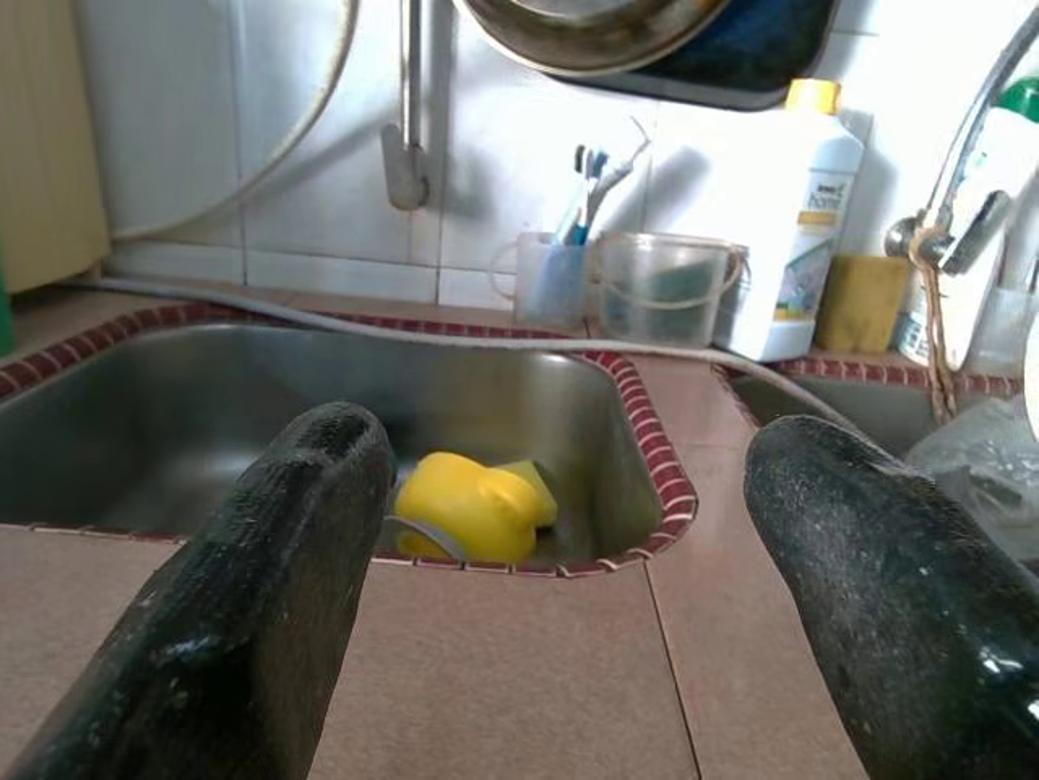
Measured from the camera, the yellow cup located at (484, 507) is 17.1 inches away.
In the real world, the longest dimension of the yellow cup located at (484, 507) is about 4.0 inches.
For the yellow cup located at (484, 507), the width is 2.1 inches.
